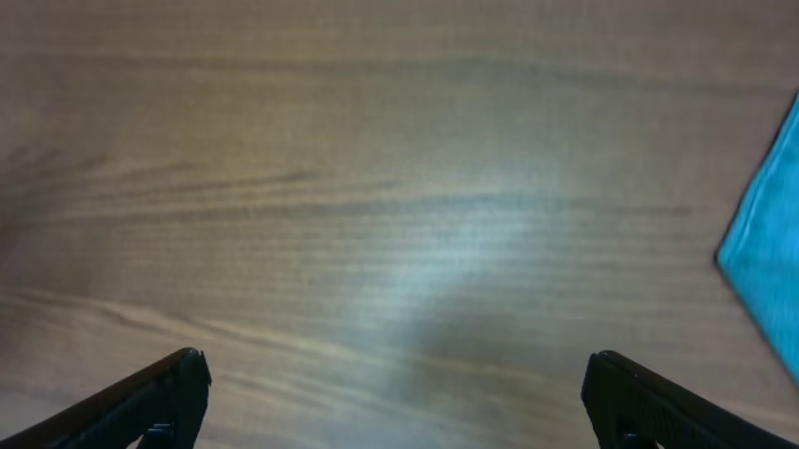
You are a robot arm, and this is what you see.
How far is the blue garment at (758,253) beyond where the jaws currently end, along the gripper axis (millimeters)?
147
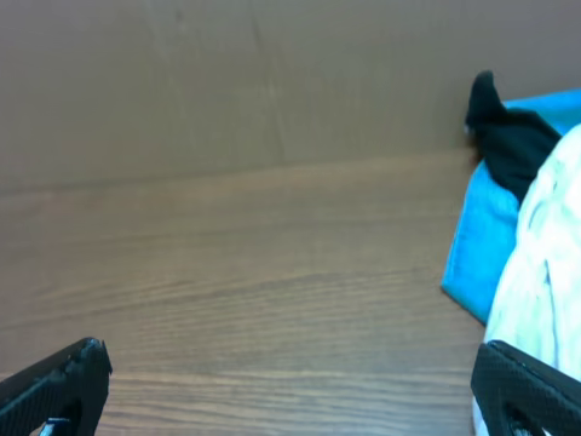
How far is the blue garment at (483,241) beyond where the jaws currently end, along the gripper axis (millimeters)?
307
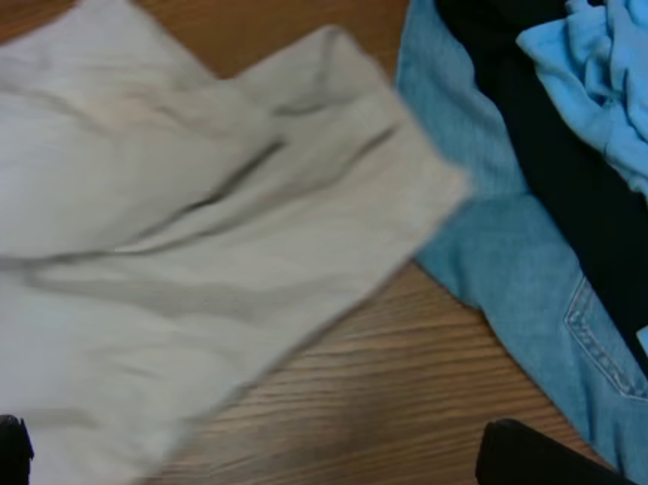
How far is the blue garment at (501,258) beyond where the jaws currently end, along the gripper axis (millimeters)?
253
